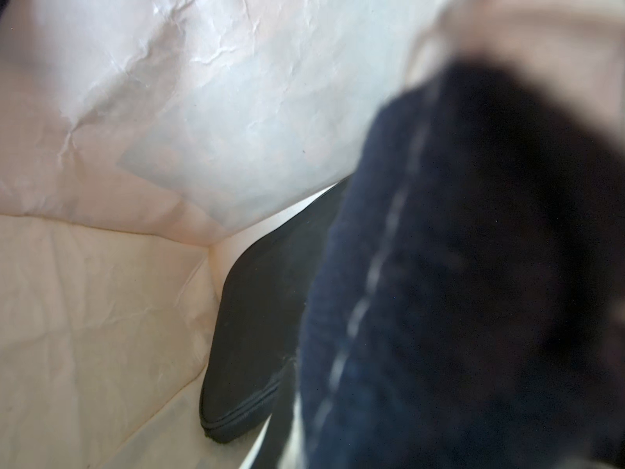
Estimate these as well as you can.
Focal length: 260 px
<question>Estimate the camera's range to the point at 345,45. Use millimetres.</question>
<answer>The depth is 160 mm.</answer>
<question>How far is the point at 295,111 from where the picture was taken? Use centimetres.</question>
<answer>Close to 18.7 cm.</answer>
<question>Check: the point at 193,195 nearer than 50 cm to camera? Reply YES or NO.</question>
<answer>YES</answer>
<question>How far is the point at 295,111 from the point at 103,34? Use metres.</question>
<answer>Roughly 0.113 m.</answer>
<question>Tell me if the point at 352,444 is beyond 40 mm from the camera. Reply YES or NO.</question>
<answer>YES</answer>
